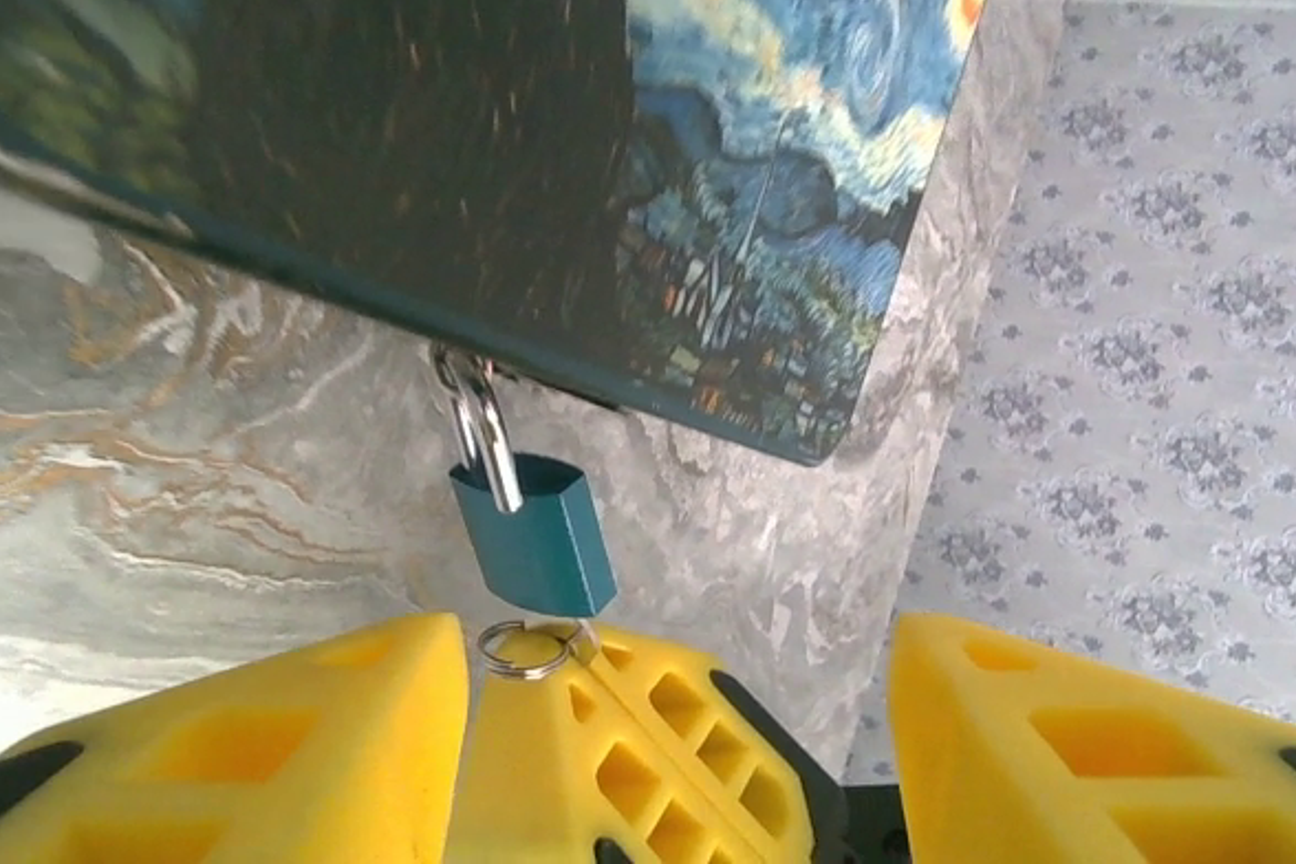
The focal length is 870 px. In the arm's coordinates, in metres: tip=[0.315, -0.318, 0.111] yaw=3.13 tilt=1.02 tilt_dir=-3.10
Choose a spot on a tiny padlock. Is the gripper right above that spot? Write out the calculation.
Tiny padlock: pixel (527, 505)
Spot straight below the gripper: (180, 436)
Error right in the image ≈ 0.022 m
Error up in the image ≈ -0.007 m
Image right, in the arm's axes = (cos(yaw), sin(yaw)) = (cos(3.13), sin(3.13)) = (-1.000, 0.012)
Image up, in the arm's axes = (-sin(yaw), cos(yaw)) = (-0.012, -1.000)
Move = error right · image right + error up · image up = 0.022 · (-1.000, 0.012) + (-0.007) · (-0.012, -1.000) = (-0.022, 0.007) m
Goal = tip + move = (0.315, -0.318) + (-0.022, 0.007) = (0.293, -0.311) m
Distance to move = √((-0.022)² + 0.007²) = 0.023 m
Lined up (within 0.02 m)? 0.023 ≥ 0.02, so no
